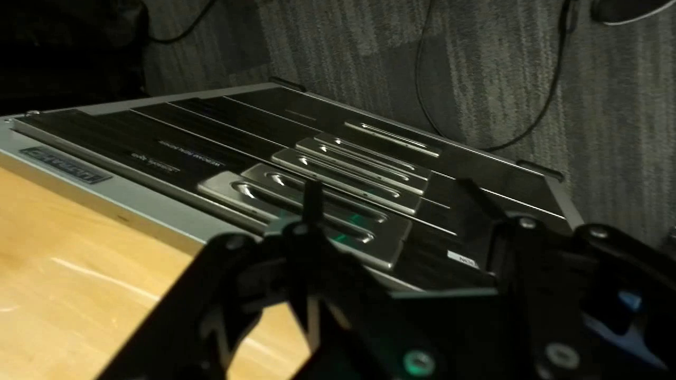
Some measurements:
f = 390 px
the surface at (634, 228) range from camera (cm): 99.2
